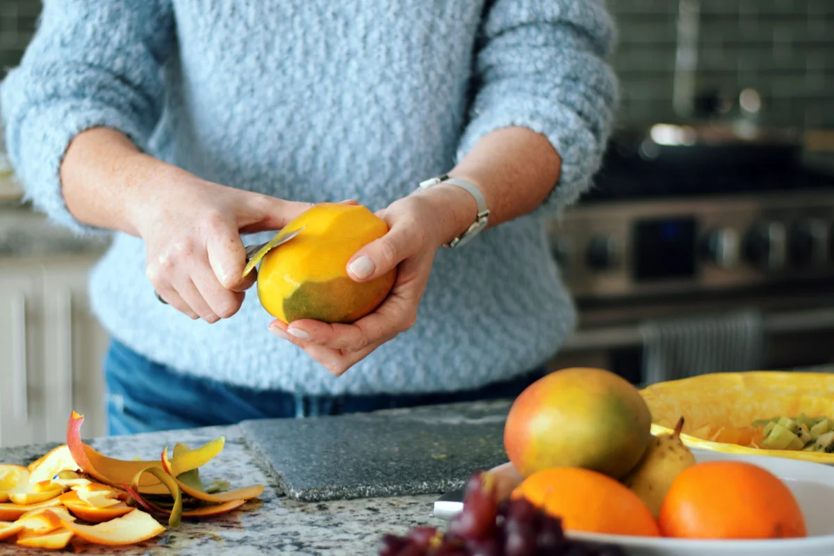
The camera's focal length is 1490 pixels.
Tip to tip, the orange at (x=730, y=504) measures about 79 mm.
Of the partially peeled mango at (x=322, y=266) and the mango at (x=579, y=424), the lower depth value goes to the mango.
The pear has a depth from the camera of 917 mm.
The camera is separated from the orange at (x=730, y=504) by 842 mm.
